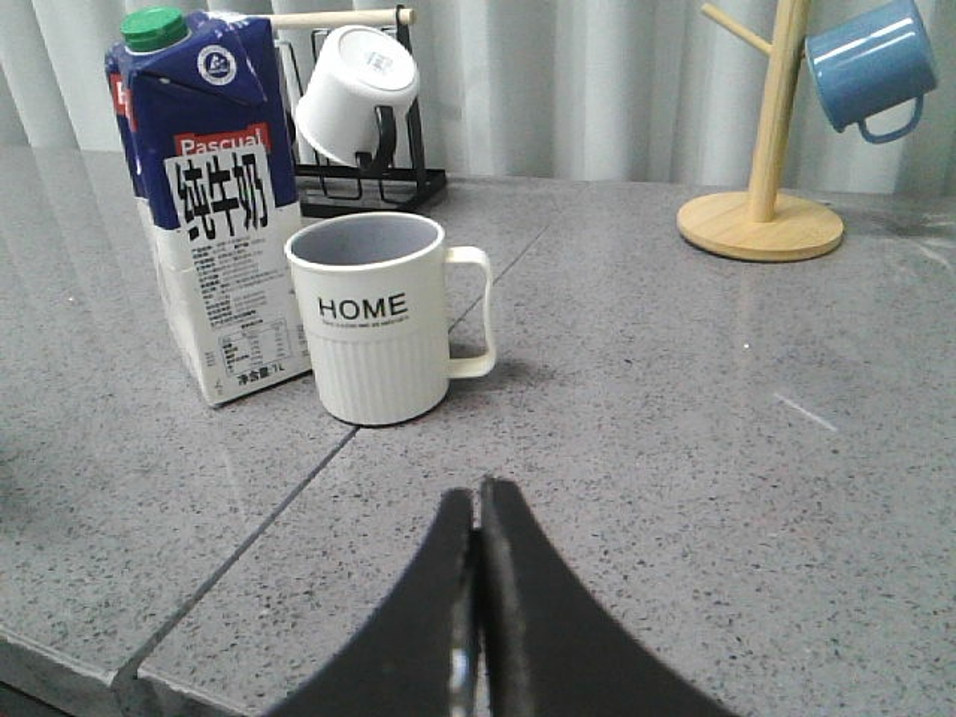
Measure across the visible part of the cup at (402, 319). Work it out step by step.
Actual span: about 11.4 cm
Edges: (377, 212), (424, 412)
Apparent span = sqrt((424 - 377)^2 + (412 - 212)^2) = 205 px
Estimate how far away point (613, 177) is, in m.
0.778
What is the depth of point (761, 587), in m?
0.290
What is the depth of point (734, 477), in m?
0.347
